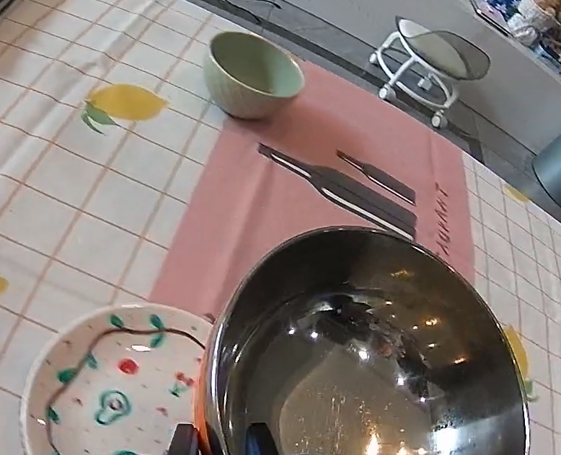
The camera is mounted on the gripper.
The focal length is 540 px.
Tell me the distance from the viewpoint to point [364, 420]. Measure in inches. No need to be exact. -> 8
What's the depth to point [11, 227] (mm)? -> 330
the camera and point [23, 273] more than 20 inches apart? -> No.
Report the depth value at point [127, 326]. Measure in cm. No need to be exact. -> 30
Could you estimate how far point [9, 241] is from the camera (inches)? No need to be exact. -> 13
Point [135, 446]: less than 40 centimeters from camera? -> Yes.
